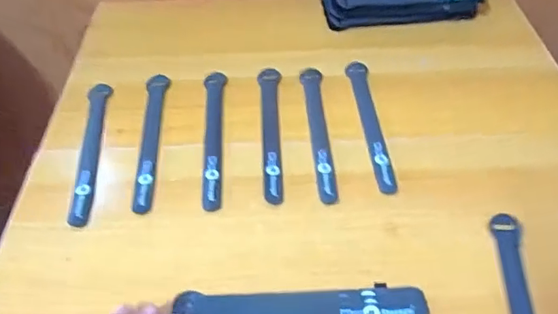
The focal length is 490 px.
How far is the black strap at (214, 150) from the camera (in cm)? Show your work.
Endpoints: (215, 72), (213, 210)
Physical size ≈ 14.8 cm
Size in pixels = √((215 − 213)² + (210 − 72)²) = 138 px
Distance from the camera = focal length × physical size ÷ size in pixels = 490 × 14.8 ÷ 138 = 52.6 cm
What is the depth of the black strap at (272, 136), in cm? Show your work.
Endpoints: (269, 68), (272, 204)
Physical size ≈ 14.6 cm
Size in pixels = √((272 − 269)² + (204 − 68)²) = 136 px
Distance from the camera = focal length × physical size ÷ size in pixels = 490 × 14.6 ÷ 136 = 52.6 cm
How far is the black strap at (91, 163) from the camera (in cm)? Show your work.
Endpoints: (102, 83), (76, 227)
Physical size ≈ 15.2 cm
Size in pixels = √((102 − 76)² + (227 − 83)²) = 146 px
Distance from the camera = focal length × physical size ÷ size in pixels = 490 × 15.2 ÷ 146 = 51.0 cm
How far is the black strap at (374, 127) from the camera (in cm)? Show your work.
Endpoints: (354, 62), (391, 194)
Physical size ≈ 14.9 cm
Size in pixels = √((391 − 354)² + (194 − 62)²) = 137 px
Distance from the camera = focal length × physical size ÷ size in pixels = 490 × 14.9 ÷ 137 = 53.3 cm
